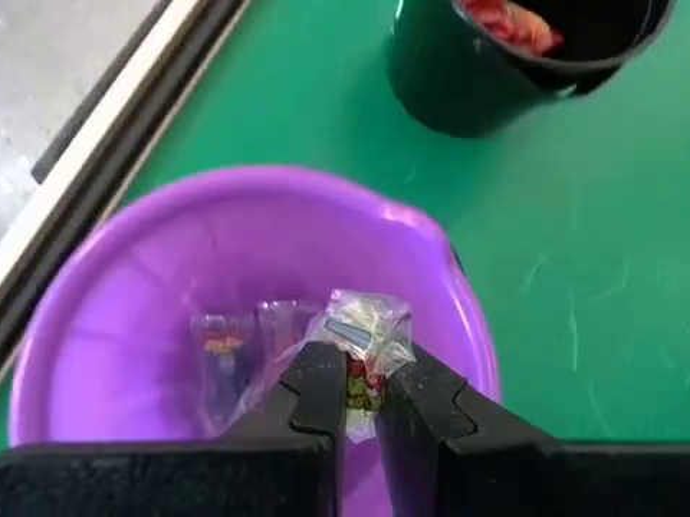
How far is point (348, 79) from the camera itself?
33.9 cm

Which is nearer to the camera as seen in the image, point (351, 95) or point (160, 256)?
point (160, 256)

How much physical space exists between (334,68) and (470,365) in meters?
0.246

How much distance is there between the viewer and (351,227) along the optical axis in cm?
18.9

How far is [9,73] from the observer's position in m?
1.092

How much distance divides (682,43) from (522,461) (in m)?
0.493

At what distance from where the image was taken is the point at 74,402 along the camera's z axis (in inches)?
6.35

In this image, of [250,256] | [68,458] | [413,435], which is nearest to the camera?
[68,458]

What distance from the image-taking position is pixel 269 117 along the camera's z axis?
0.322 metres

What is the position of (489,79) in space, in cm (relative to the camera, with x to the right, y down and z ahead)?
(7.7, -9.6, 25.5)

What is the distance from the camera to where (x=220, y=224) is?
19.4 centimetres

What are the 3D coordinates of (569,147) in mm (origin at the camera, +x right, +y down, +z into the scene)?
(171, -85, 365)

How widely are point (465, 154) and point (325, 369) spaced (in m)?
0.298

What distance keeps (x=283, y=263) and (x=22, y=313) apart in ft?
0.522

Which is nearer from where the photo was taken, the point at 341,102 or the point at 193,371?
the point at 193,371

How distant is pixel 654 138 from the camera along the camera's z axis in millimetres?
382

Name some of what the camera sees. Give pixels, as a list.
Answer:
- clear-wrapped candy (361, 339)

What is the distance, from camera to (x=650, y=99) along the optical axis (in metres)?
0.389
